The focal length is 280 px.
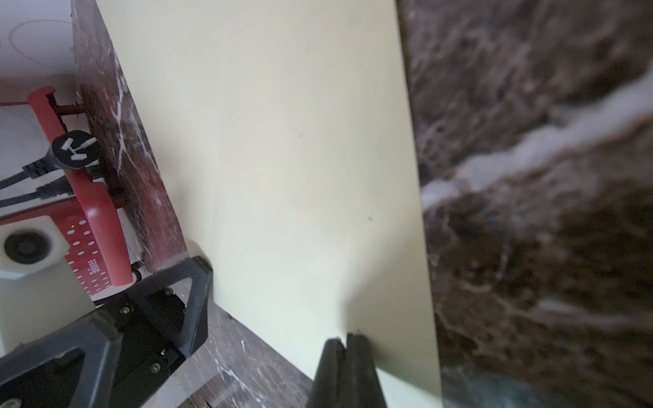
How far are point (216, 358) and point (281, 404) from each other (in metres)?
0.137

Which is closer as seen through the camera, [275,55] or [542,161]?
[542,161]

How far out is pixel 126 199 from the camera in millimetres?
347

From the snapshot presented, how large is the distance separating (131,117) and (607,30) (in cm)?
24.8

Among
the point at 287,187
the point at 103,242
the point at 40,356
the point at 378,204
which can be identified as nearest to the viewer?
the point at 378,204

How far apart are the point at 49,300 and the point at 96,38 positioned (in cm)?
16.8

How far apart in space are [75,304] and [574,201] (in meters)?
0.283

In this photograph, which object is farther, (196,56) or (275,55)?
(196,56)

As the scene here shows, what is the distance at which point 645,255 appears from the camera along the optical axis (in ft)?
0.118

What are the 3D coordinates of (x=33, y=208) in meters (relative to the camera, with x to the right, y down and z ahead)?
(-0.292, 0.004, 0.297)

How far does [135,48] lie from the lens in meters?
0.144

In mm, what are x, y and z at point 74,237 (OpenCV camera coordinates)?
(-285, 35, 335)

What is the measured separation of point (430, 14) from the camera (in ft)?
0.148

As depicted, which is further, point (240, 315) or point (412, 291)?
point (240, 315)

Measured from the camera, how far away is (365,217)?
7.3 cm

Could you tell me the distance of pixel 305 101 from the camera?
72mm

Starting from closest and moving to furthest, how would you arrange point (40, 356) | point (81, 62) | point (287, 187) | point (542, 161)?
1. point (542, 161)
2. point (287, 187)
3. point (40, 356)
4. point (81, 62)

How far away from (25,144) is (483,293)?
451 millimetres

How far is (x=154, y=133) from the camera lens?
177 mm

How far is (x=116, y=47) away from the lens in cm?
17.1

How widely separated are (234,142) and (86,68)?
250 millimetres

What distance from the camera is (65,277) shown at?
21.1cm

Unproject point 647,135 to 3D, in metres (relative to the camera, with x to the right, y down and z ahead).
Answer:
(0.041, -0.008, 0.032)
